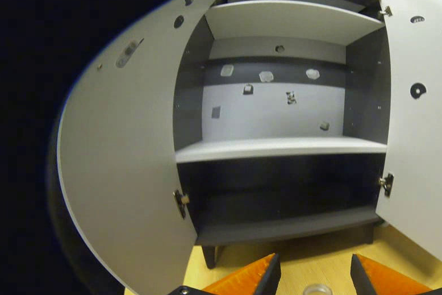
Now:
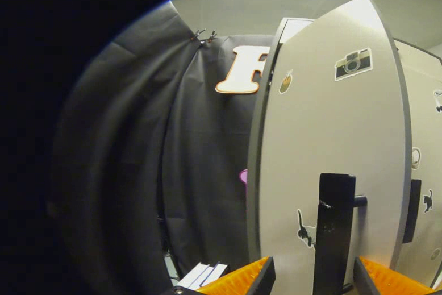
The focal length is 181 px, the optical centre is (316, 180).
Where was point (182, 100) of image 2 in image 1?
out of view
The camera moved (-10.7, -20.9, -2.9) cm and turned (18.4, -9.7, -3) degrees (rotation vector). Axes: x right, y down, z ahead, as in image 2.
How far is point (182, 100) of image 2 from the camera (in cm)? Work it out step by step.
In image 1: out of view, so can't triangulate
Depth ~ 48.4 cm
